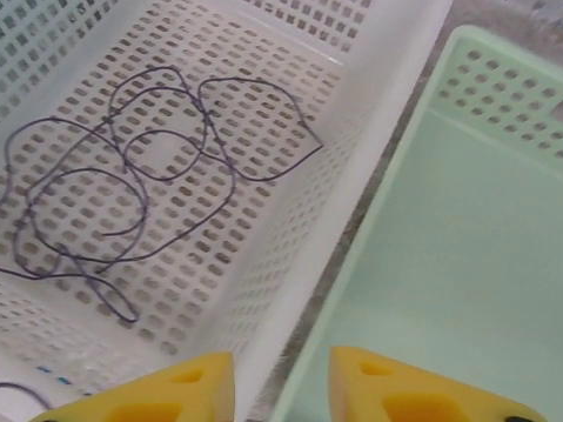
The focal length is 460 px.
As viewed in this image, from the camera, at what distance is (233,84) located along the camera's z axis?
362 millimetres

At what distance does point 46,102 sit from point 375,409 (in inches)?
13.41

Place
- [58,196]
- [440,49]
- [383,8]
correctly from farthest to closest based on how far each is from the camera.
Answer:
[440,49] → [383,8] → [58,196]

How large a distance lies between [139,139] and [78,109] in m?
0.052

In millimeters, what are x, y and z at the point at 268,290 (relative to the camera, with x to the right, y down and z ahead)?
(-7, 40, 233)

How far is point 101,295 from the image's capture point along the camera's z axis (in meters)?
0.291

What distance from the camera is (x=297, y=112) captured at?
357 mm

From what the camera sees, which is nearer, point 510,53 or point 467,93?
point 510,53

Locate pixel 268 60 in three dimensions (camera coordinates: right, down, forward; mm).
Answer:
(-11, -124, 375)

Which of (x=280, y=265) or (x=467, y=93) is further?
(x=467, y=93)

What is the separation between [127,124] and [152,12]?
0.112 metres

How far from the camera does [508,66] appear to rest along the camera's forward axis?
0.323 meters

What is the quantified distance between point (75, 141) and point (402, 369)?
307 millimetres

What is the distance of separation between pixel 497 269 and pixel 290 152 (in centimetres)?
17.7

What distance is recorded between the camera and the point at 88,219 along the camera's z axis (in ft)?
1.006

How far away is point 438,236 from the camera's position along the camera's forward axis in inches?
13.52

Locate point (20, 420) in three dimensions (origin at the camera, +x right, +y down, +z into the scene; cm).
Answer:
(-10.1, 8.1, 17.7)

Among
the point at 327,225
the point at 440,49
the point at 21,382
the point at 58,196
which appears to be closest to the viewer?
the point at 21,382

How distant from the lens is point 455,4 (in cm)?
45.2

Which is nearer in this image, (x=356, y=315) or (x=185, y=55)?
(x=356, y=315)

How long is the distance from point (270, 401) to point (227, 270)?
8.6 cm

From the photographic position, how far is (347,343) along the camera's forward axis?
1.004ft

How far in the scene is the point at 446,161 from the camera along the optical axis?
0.367 metres
